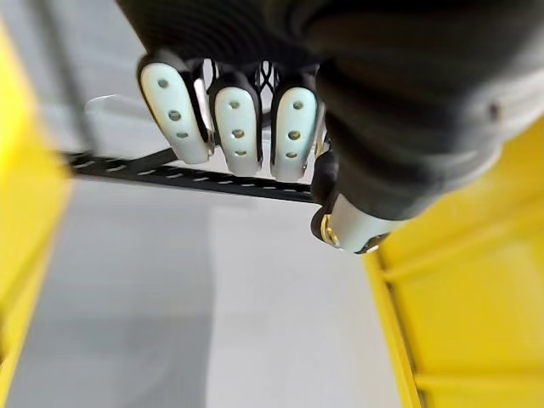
[INFO] the plain grey wall at (212, 323) distance from the point at (435, 184) (m): 0.72
[INFO] 3D dist the point at (409, 198) to the point at (6, 235) (m): 0.42
[INFO] the plain grey wall at (212, 323) camera range (m): 0.68
